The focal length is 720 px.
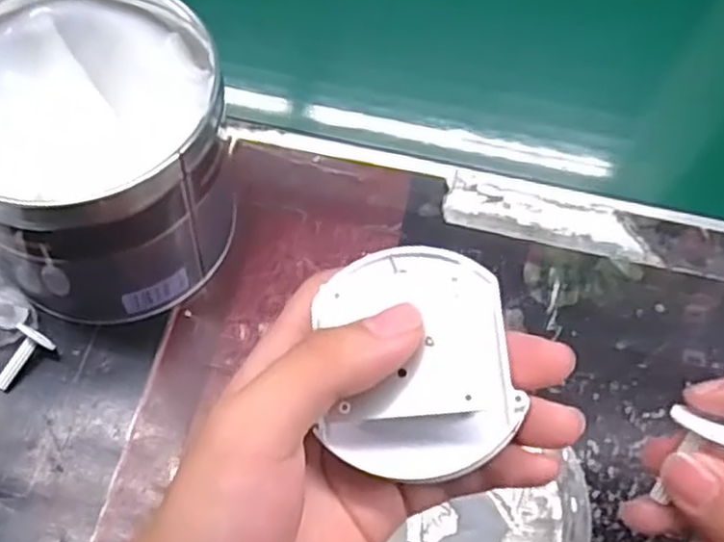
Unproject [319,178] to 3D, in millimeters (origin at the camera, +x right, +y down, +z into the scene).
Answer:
(-25, -50, 408)

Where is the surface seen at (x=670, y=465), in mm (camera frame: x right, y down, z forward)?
(97, 63, 245)

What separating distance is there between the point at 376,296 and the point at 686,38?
84.7 centimetres

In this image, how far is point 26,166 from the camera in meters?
0.338

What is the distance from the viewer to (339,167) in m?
0.414

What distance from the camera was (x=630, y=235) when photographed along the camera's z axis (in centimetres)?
40.4

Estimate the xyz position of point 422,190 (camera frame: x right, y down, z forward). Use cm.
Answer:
(3.0, -4.3, 40.8)

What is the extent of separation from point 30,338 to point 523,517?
242mm

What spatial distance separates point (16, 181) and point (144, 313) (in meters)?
0.090

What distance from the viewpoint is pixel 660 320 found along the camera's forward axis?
37.8cm

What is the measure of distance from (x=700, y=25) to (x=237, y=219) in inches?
28.93

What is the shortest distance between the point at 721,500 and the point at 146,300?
251 mm

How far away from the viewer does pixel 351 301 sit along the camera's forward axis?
0.218m

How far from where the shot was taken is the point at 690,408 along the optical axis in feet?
0.821

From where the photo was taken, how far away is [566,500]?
1.070 feet

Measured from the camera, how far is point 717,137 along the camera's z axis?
937 mm

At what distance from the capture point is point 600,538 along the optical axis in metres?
0.321
